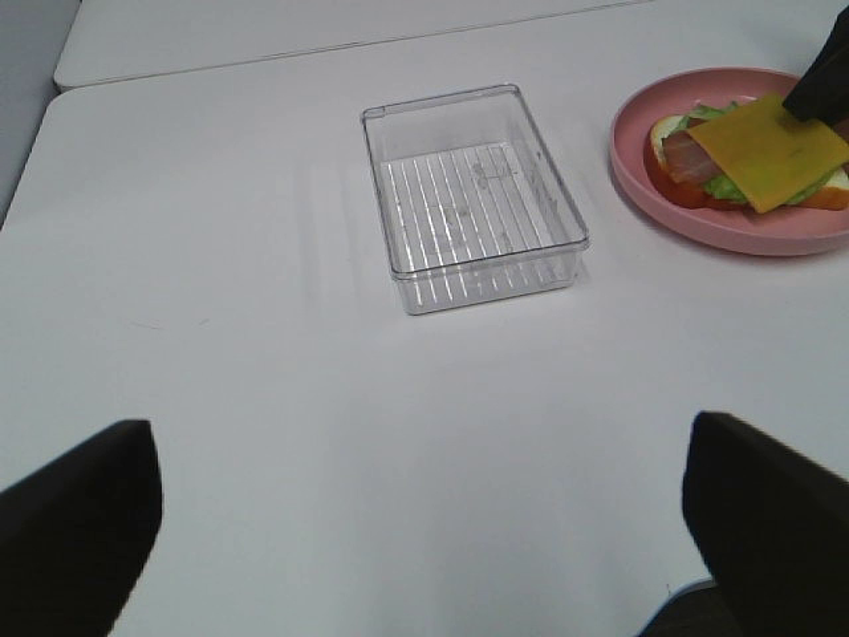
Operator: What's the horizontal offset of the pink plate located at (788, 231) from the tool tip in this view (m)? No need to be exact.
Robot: right: 0.27 m
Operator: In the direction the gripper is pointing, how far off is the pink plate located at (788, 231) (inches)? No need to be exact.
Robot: 14 in
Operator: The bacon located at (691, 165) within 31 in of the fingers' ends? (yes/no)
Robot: yes
